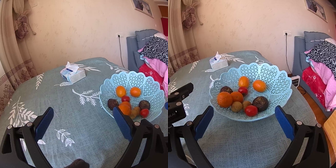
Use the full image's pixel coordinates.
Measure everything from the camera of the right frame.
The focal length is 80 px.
Tell which is farther away: the light blue lattice basket at (257, 67) or the spot at (288, 34). Tell me briefly.
The spot at (288, 34).
Tell which is farther away: the spot at (206, 138) or the spot at (215, 87). Tell me briefly.
The spot at (215, 87).
Tell which is farther away: the spot at (199, 107) or the spot at (285, 62). Tell me briefly.
The spot at (285, 62).
Tell which is farther away: the spot at (191, 110) or the spot at (271, 46). Tell me briefly.
The spot at (271, 46).
Please give distance of the spot at (191, 110) from the light blue lattice basket at (257, 67). Tell me briefly.
Approximately 27.3 cm.
Straight-line distance, the spot at (288, 34) to the spot at (285, 62)? Tell me briefly.
Somewhere around 55.7 cm.
